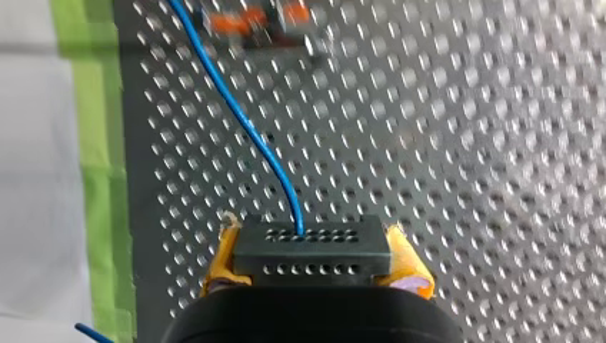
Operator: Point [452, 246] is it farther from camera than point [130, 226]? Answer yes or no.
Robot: no
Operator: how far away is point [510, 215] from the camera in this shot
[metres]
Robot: 0.300
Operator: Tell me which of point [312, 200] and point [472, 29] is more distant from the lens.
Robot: point [312, 200]
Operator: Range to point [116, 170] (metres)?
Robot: 0.350
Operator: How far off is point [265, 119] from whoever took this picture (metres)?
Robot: 0.315
